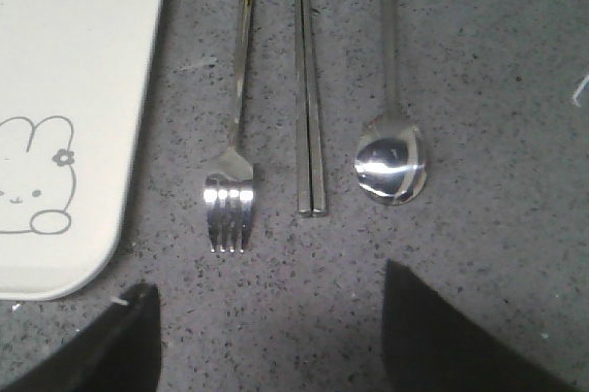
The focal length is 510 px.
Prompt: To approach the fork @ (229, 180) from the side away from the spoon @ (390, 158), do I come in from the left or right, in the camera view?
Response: left

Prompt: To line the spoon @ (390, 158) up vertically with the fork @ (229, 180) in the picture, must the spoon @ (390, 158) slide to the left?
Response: yes

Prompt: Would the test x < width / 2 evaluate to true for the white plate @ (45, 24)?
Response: yes

